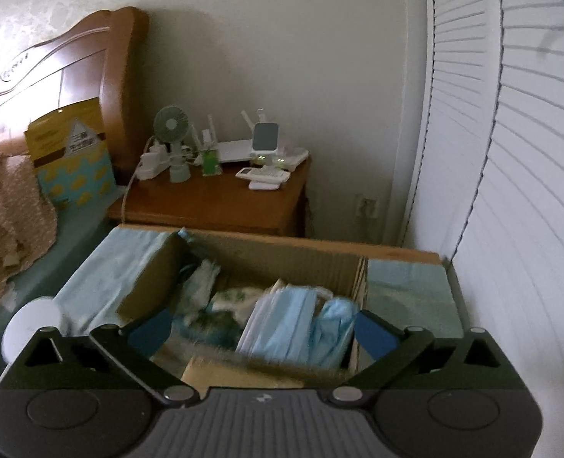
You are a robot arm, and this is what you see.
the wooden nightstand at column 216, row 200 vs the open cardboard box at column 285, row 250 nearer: the open cardboard box
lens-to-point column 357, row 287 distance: 0.29 m
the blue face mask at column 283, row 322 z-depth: 0.24 m
